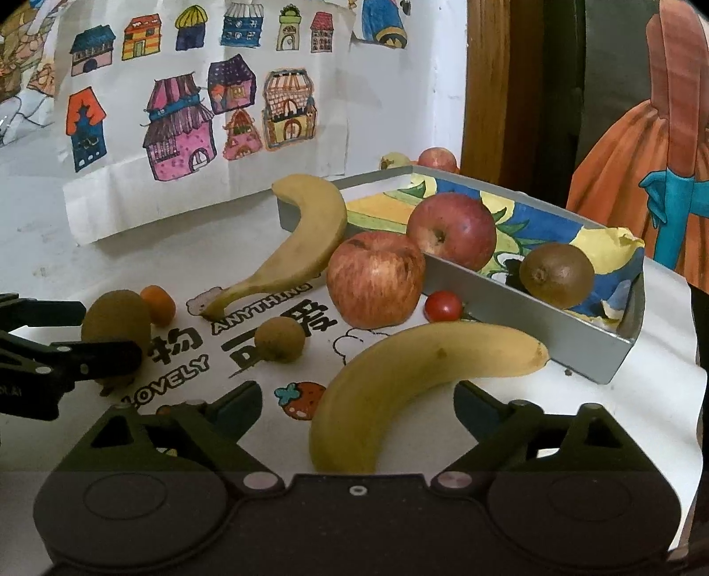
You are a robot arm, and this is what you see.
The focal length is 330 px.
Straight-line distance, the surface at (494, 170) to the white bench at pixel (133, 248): 0.558 m.
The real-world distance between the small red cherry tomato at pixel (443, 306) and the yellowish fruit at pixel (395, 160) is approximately 0.354 m.
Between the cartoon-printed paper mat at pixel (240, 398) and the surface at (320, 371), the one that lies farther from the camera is the surface at (320, 371).
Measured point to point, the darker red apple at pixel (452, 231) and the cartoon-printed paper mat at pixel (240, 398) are 0.174 m apart.
